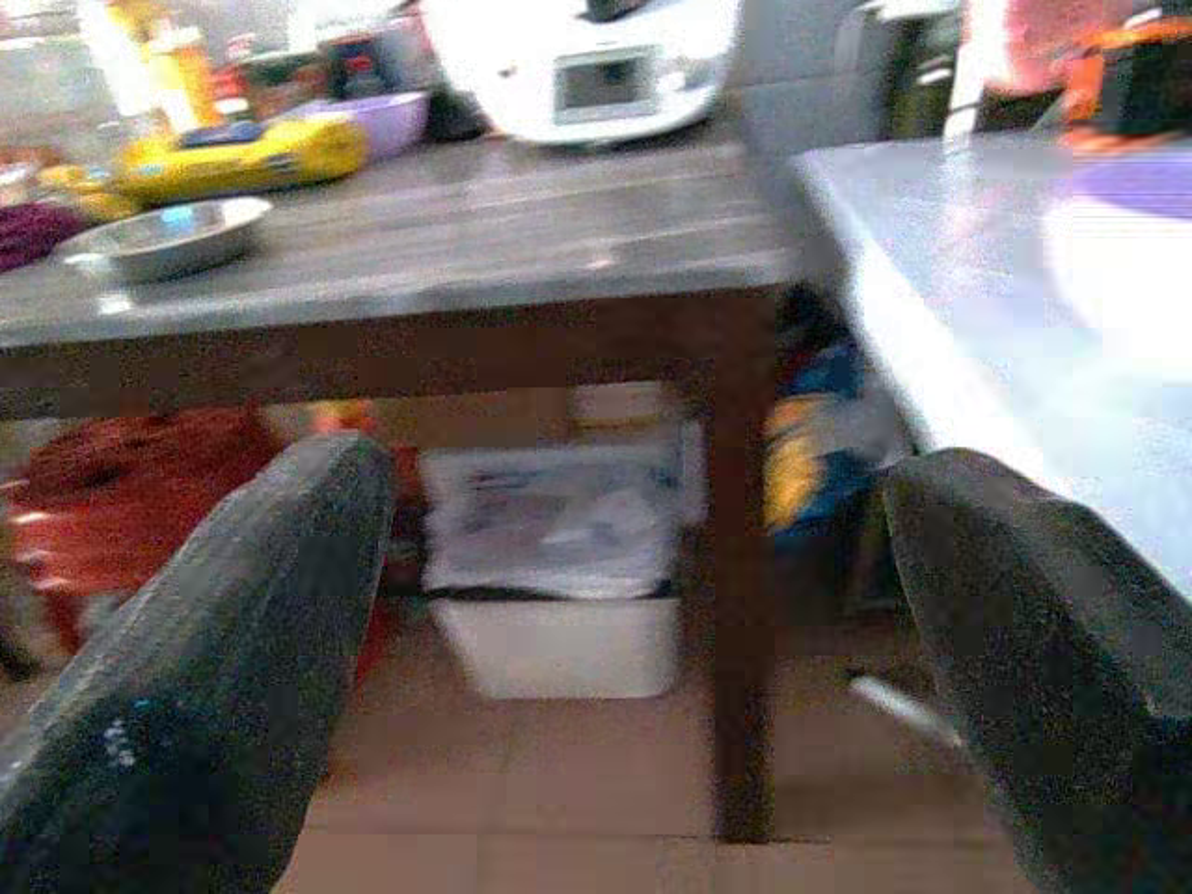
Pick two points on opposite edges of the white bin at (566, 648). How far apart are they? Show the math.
Real span: about 31.3 cm
Endpoints: (455, 648), (678, 648)
Span in the image = 678 - 455 = 223 px
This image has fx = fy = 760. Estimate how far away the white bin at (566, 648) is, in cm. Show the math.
Depth = focal length * real span / span in the image = 760 * 31.3 / 223 = 106.7 cm
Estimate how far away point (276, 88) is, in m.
0.980
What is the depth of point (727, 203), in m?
0.589
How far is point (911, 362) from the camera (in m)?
0.388
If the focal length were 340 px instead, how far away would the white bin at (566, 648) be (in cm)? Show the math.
Depth = focal length * real span / span in the image = 340 * 31.3 / 223 = 47.7 cm
